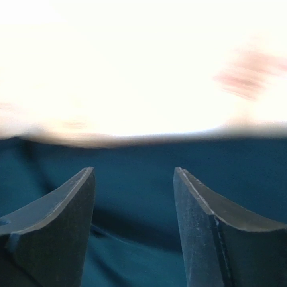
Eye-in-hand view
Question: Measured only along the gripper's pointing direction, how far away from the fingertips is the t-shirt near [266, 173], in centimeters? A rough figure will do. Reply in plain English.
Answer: Along where the gripper points, the separation between its tips and the t-shirt near [266, 173] is 4 centimeters.

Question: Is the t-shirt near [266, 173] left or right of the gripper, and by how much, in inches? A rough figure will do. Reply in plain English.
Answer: The side-to-side move that centers the gripper on the t-shirt near [266, 173] is 4 inches to the right.

